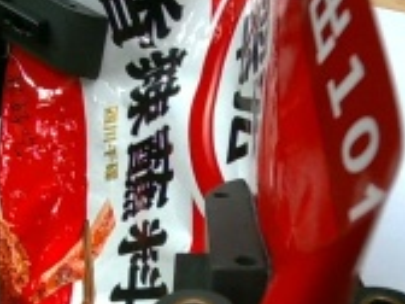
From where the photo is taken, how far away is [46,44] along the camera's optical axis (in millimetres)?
182

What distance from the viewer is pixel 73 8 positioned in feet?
0.573

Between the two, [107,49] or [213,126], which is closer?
[213,126]

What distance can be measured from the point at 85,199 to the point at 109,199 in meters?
0.012

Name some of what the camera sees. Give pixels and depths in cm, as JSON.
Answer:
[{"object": "bag", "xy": [121, 174], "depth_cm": 17.2}]

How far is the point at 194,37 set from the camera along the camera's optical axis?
165 mm

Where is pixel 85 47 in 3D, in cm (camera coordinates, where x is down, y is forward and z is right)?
(-3.5, 17.7, -3.9)

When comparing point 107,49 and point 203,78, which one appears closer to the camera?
point 203,78

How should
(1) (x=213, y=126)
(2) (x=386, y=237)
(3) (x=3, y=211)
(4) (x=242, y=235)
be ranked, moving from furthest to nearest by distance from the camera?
(2) (x=386, y=237)
(3) (x=3, y=211)
(1) (x=213, y=126)
(4) (x=242, y=235)

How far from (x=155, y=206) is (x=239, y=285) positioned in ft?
0.276

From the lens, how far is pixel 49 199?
188mm

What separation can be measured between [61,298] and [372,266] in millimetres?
166

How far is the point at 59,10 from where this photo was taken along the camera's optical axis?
0.175 meters

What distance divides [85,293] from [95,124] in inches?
2.25

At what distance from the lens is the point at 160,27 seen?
0.562ft

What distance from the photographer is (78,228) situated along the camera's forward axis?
17.8 cm

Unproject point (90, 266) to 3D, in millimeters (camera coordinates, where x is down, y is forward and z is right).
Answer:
(37, 168, -36)

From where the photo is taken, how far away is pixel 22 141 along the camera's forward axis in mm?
196
